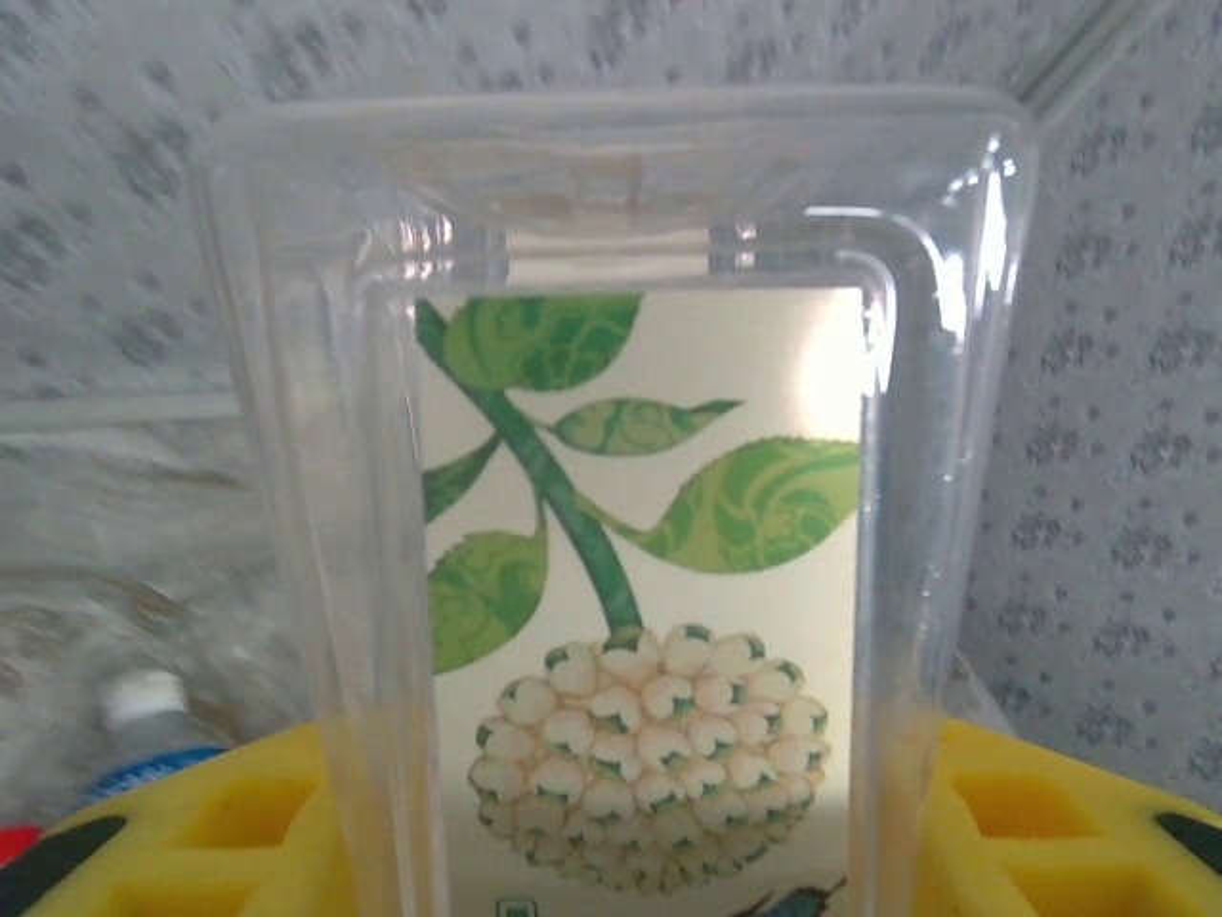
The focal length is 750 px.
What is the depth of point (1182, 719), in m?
0.636
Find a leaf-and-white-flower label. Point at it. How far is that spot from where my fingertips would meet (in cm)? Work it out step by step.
Where the fingertips would meet: at (630, 741), depth ≈ 9.3 cm
Leaf-and-white-flower label: at (642, 457), depth ≈ 6.3 cm
Ahead = object depth - fingertip depth = 6.3 - 9.3 = -3.0 cm
Right of the fingertips ≈ 0.1 cm
Down from the fingertips ≈ -3.5 cm
Total distance = sqrt(ahead^2 + right^2 + down^2) = sqrt((-3.0)^2 + 0.1^2 + (-3.5)^2) = 4.6 cm
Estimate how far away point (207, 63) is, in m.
0.358
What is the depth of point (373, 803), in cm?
7.0
